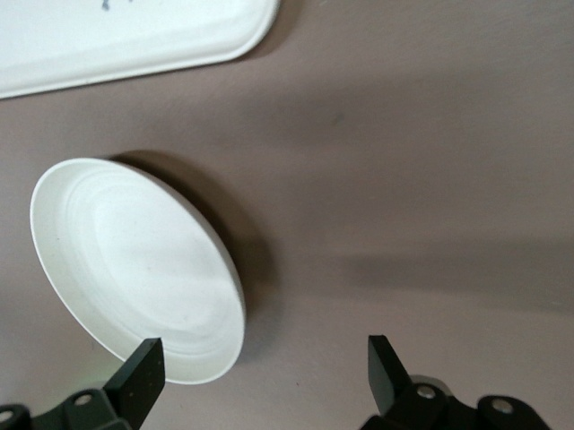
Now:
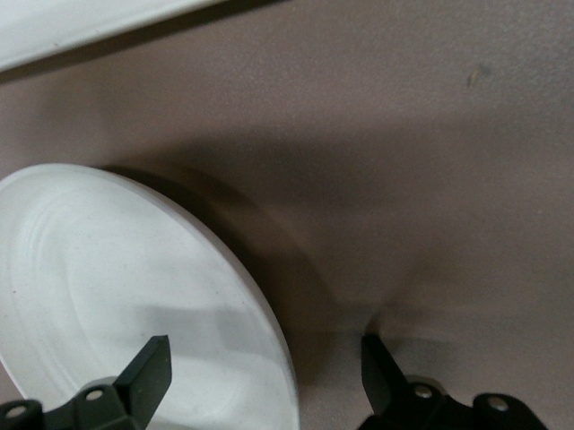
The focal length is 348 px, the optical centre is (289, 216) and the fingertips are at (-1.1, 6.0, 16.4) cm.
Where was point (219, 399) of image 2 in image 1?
[201, 310]
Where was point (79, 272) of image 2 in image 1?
[103, 226]
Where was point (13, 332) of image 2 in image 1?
[58, 266]
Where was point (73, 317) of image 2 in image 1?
[99, 257]
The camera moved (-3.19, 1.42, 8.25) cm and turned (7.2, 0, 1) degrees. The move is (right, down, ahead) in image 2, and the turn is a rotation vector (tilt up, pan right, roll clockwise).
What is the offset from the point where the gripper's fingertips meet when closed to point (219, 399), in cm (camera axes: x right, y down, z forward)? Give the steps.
Match in image 1: (201, 310)
Lens distortion: small
With the camera's turn undone = (201, 310) rotated by (-7.2, 0, -1) degrees = (199, 360)
Shift in y = 360 − 399 = -39 px
Pixels from centre = 360 − 216 = 144 px
Depth = (focal length × move down − pixels from centre × move ahead) ÷ shift = (348 × 1.42 − 144 × 8.25) ÷ (-39) = (494.16 − 1188) ÷ (-39) = -693.84 ÷ (-39) = 17.8 cm
Right of the camera = (x − centre x) × depth ÷ focal length = (219 − 289) × 17.8 ÷ 348 = -3.6 cm
Down from the camera = (y − centre y) × depth ÷ focal length = (399 − 216) × 17.8 ÷ 348 = 9.4 cm
Offset = (right, down, depth) − fingertips = (-3.6, 9.4, 17.8) − (-1.1, 6.0, 16.4) = (-2.5, 3.4, 1.4) cm
Would the fingertips close on that exact spot? no
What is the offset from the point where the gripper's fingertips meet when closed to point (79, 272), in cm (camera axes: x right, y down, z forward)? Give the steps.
Match in image 1: (103, 226)
Lens distortion: small
With the camera's turn undone = (103, 226) rotated by (-7.2, 0, -1) degrees = (101, 273)
Shift in x = 101 − 79 = 22 px
Pixels from centre = 101 − 289 = -188 px
Depth = (focal length × move right − pixels from centre × move ahead) ÷ shift = (348 × (-3.19) − (-188) × 8.25) ÷ 22 = (-1110.12 − (-1551)) ÷ 22 = 440.88 ÷ 22 = 20.0 cm
Right of the camera ≈ -12.2 cm
Down from the camera ≈ 3.3 cm
Offset = (right, down, depth) − fingertips = (-12.2, 3.3, 20.0) − (-1.1, 6.0, 16.4) = (-11.1, -2.7, 3.6) cm
Would the fingertips close on that exact spot? no
